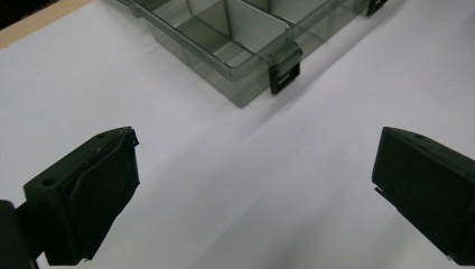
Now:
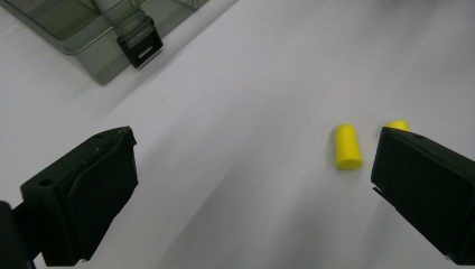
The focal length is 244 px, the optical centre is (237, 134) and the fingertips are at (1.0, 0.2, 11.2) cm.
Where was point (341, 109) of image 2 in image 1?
out of view
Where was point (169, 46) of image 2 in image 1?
[303, 75]
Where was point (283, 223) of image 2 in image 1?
out of view
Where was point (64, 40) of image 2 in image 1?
[234, 68]
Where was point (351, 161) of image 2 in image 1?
out of view
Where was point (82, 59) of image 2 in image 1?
[238, 85]
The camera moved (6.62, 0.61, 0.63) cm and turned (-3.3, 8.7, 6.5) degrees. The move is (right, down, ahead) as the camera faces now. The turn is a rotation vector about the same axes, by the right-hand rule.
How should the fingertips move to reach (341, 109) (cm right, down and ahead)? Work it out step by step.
Match in image 1: out of view, so can't triangulate
Depth ≈ 14.8 cm
Right of the camera = (x − centre x) × depth / focal length = (341 − 237) × 14.8 / 244 = 6.3 cm
Down from the camera = (y − centre y) × depth / focal length = (109 − 134) × 14.8 / 244 = -1.5 cm
From the fingertips = (right, down, depth) − fingertips = (6.3, -1.5, 14.8) − (1.0, 0.2, 11.2) = (5.3, -1.7, 3.6) cm
Is that point where the fingertips would close? no
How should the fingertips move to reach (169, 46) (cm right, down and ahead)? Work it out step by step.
Match in image 1: (303, 75)
Lens distortion: small
Without the rotation = (303, 75) rotated by (3.3, -8.7, -6.5) degrees = (258, 57)
Disparity in x = 258 − 169 = 89 px
Pixels from centre = 258 − 237 = 21 px
Depth = (focal length × move right − pixels from centre × move ahead) / disparity = (244 × 6.62 − 21 × 0.63) / 89 = (1615.28 − 13.23) / 89 = 1602.05 / 89 = 18.0 cm
Right of the camera = (x − centre x) × depth / focal length = (169 − 237) × 18.0 / 244 = -5.0 cm
Down from the camera = (y − centre y) × depth / focal length = (46 − 134) × 18.0 / 244 = -6.5 cm
From the fingertips = (right, down, depth) − fingertips = (-5.0, -6.5, 18.0) − (1.0, 0.2, 11.2) = (-6.0, -6.7, 6.8) cm
Is that point where the fingertips would close? no
